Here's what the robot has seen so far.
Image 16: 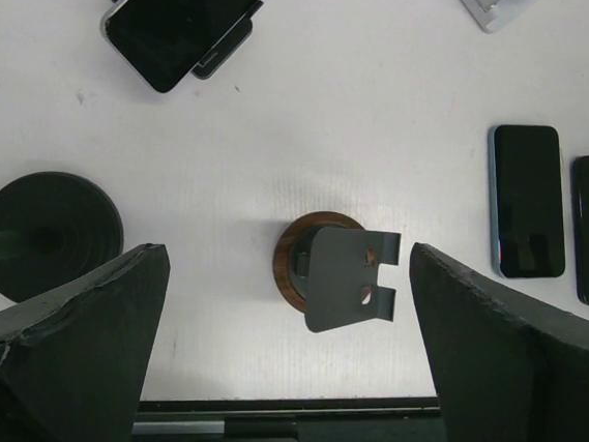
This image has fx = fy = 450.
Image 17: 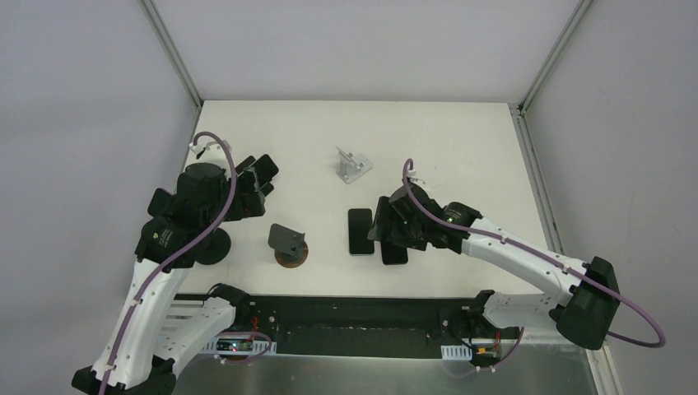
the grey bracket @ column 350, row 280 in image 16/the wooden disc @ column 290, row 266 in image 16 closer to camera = grey bracket
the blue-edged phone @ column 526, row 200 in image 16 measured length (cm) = 14
